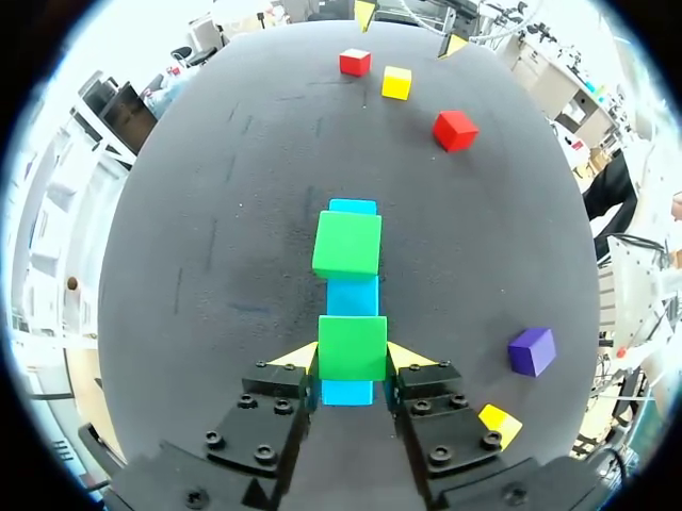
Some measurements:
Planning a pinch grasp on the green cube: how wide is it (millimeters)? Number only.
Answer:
33
